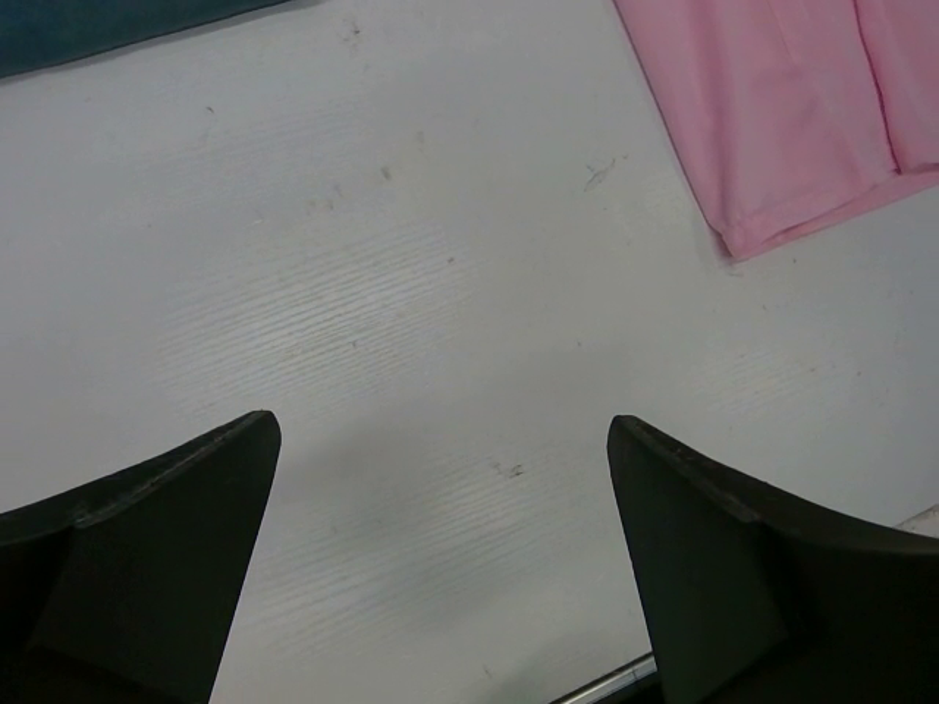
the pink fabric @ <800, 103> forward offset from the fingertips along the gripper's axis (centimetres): 28.7
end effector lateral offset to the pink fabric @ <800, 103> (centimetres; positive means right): 22.6
